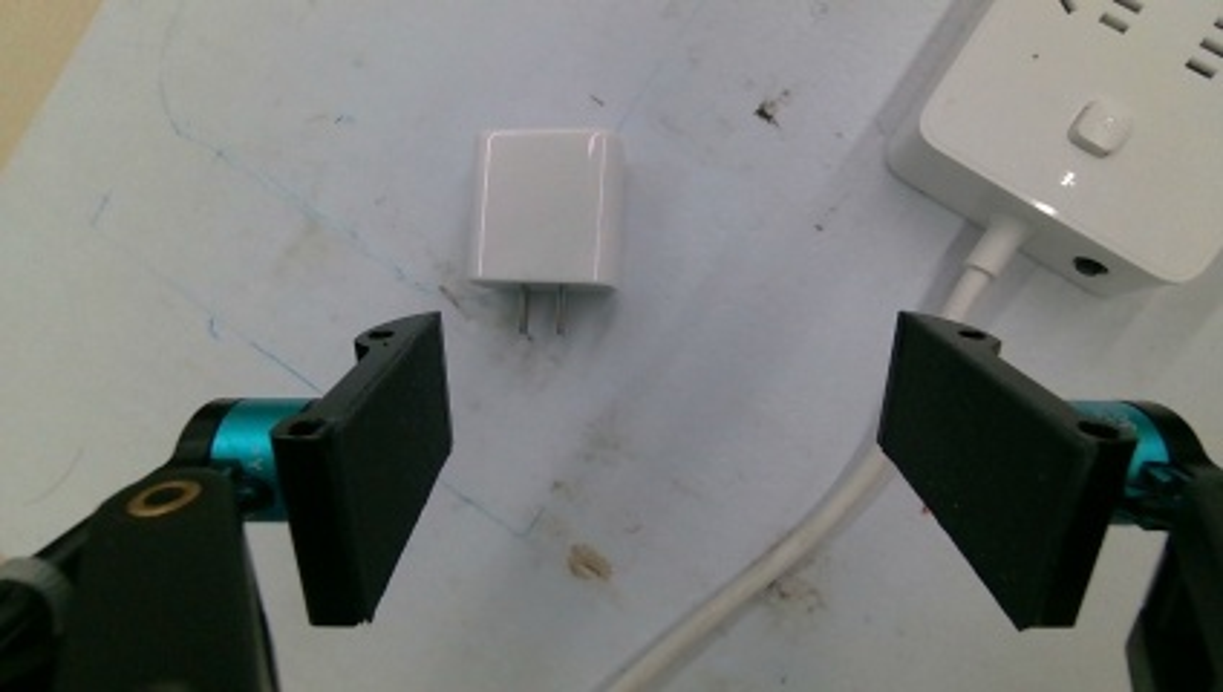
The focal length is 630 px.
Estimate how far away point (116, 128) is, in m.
0.245
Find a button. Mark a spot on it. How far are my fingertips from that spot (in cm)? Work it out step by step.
Where the fingertips would meet: pixel (665, 387), depth ~ 11.4 cm
Button: pixel (1103, 125), depth ~ 16.9 cm
Forward = object depth - fingertip depth = 16.9 - 11.4 = 5.5 cm
Right of the fingertips ~ 12.4 cm
Down from the fingertips ~ -6.8 cm
Straight-line distance = sqrt(forward**2 + right**2 + down**2) = sqrt(5.5**2 + 12.4**2 + (-6.8)**2) = 15.2 cm
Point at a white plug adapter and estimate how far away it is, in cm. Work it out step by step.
Location: (549, 171)
Edges: (474, 232), (618, 232)
Size in pixels = 618 - 474 = 144 px
True size ~ 4.5 cm
Distance from the camera = focal length * true size / size in pixels = 630 * 4.5 / 144 = 19.7 cm
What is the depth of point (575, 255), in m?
0.192
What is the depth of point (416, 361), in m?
0.097
